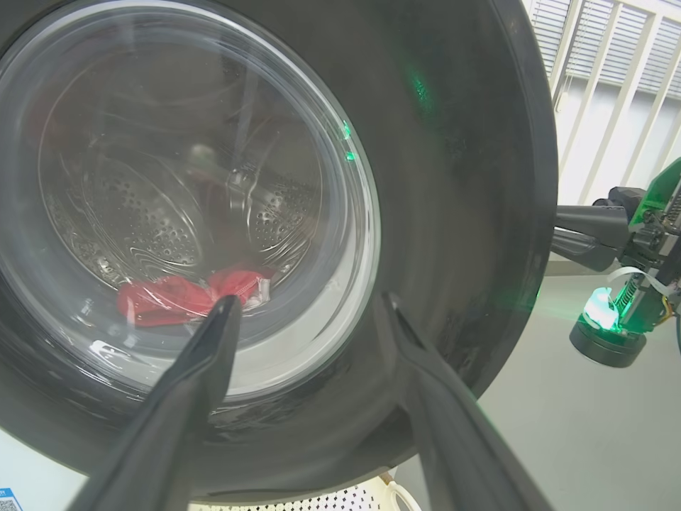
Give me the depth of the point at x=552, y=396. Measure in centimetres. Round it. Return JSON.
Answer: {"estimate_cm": 84}
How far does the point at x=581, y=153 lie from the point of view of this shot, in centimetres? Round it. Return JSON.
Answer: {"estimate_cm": 146}
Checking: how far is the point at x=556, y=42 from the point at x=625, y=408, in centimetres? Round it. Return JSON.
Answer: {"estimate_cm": 117}
